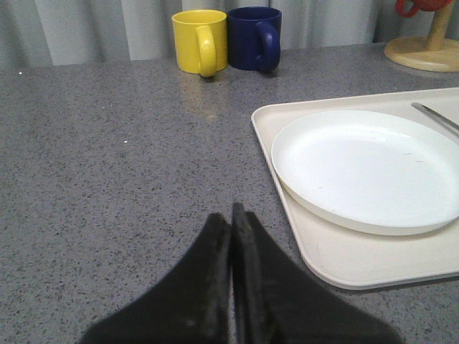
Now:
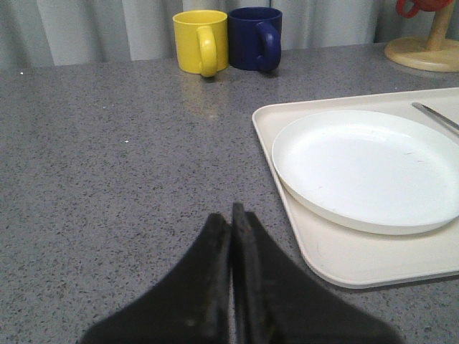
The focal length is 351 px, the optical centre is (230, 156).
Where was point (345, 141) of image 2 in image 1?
[344, 141]
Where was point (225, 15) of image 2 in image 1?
[224, 15]
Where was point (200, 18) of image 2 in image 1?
[199, 17]
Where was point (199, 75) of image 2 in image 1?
[198, 75]
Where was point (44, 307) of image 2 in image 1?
[43, 309]
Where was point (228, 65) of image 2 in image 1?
[227, 65]
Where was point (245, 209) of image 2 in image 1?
[245, 209]
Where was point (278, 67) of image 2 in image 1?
[277, 67]
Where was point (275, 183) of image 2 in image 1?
[275, 183]
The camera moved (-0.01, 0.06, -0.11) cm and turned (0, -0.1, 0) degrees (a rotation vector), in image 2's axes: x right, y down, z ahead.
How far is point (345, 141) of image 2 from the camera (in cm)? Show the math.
In image 1: (344, 141)
Lens distortion: small
Without the rotation = (344, 141) rotated by (0, 0.1, 0) degrees = (345, 141)
Parallax in x = 345 - 345 = 0 px, too small to triangulate
Depth by eye ≈ 39.5 cm
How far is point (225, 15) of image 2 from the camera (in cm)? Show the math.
In image 1: (224, 15)
Lens distortion: small
Without the rotation = (224, 15) rotated by (0, 0.1, 0) degrees = (225, 15)
Parallax in x = 225 - 225 = 0 px, too small to triangulate
Depth by eye ≈ 57.2 cm
